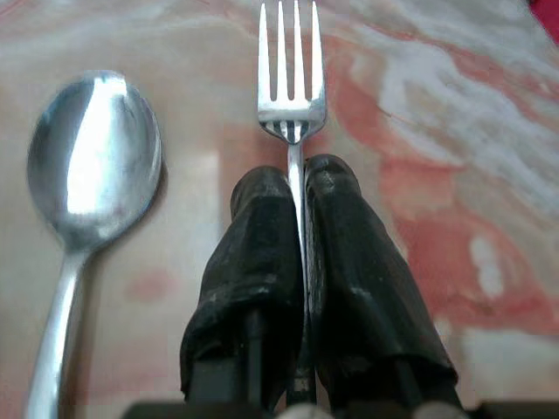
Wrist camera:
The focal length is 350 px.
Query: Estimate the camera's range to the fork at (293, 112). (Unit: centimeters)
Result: 12.6
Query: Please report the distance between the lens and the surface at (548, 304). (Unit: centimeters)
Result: 12.5
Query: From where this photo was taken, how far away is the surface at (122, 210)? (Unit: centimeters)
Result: 10.8
